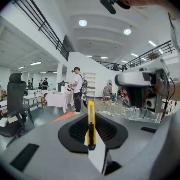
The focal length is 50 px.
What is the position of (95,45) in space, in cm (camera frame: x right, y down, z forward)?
(62.0, -491.1, 482.3)

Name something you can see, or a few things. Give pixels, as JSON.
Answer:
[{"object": "knife", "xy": [91, 123]}]

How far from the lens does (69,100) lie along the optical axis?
1.597 meters

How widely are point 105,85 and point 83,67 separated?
2133 mm

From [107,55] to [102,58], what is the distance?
3.609 ft

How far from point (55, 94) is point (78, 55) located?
340.8 cm

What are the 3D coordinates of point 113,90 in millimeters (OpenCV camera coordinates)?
(1893, 18, 4069)

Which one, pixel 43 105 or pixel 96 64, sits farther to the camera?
pixel 96 64

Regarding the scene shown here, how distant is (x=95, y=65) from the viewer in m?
3.714

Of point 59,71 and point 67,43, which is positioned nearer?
point 59,71

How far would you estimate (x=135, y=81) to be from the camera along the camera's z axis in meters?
0.095

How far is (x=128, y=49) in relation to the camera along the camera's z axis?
4.297 meters

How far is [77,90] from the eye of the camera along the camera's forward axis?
1.519 m

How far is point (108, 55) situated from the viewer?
249.83 inches

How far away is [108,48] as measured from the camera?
5.059 m

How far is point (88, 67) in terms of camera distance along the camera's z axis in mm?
3667

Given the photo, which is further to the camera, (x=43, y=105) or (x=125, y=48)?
(x=125, y=48)

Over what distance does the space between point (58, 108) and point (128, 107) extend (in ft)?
10.437
